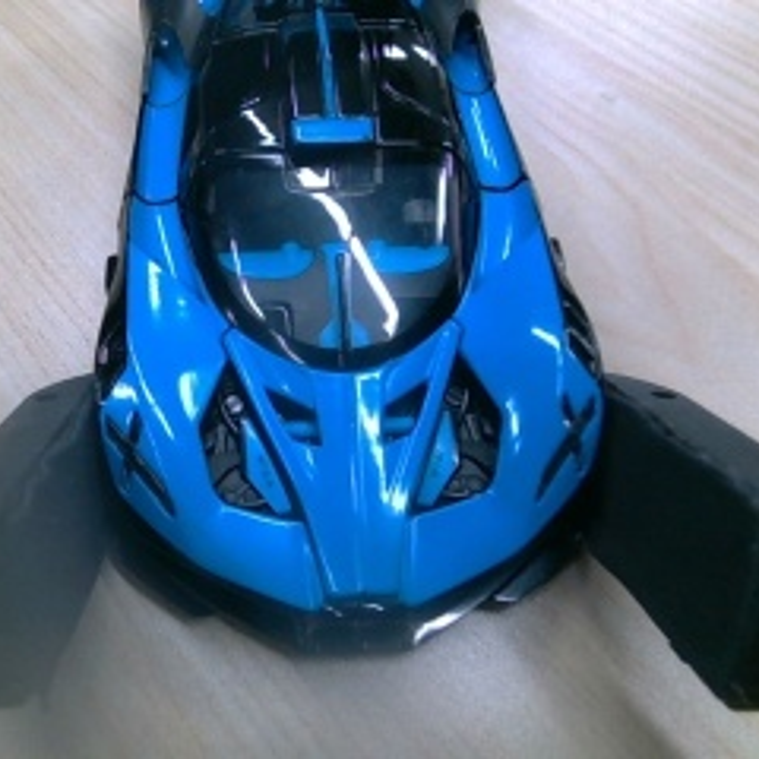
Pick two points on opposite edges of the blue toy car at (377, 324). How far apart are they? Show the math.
Physical size ≈ 6.0 cm
Edges: (102, 324), (586, 324)
Apparent size = 586 - 102 = 484 px
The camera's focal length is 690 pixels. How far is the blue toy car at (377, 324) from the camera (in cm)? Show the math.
Distance = focal length × physical size / apparent size = 690 × 6.0 / 484 = 8.6 cm
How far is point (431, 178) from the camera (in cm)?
8.7
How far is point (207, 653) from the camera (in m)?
0.095
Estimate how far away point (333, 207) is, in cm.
8.6
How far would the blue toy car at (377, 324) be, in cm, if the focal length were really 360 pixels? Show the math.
Distance = focal length × physical size / apparent size = 360 × 6.0 / 484 = 4.5 cm
